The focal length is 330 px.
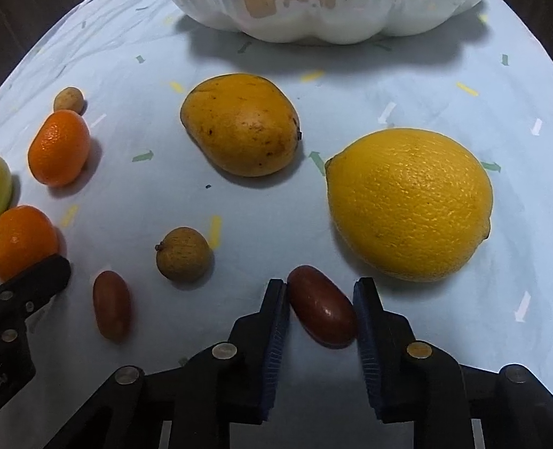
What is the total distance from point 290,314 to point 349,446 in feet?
0.19

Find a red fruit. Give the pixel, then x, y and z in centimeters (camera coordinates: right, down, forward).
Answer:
(322, 305), at (1.5, 2.7, 10.8)

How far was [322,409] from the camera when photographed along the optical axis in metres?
0.11

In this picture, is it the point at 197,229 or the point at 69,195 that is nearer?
the point at 197,229

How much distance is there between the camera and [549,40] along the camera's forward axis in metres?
0.45

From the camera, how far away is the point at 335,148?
0.525 ft

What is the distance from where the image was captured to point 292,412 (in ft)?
0.35

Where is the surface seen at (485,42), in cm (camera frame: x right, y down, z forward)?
(15.4, -13.7, 18.3)

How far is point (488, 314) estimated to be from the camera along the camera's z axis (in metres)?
0.11

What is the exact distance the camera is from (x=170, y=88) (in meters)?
0.21

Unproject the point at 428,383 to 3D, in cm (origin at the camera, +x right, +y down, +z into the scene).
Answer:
(3.2, 3.5, 6.0)

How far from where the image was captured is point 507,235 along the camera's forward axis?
0.12 meters

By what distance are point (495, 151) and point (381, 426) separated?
0.14 m

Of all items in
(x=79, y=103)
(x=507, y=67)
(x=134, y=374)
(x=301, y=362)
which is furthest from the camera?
(x=79, y=103)

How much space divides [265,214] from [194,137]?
5.5 centimetres

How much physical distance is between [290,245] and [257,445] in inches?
3.29

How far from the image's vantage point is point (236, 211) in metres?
0.15

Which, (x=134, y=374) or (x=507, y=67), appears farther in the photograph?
(x=507, y=67)
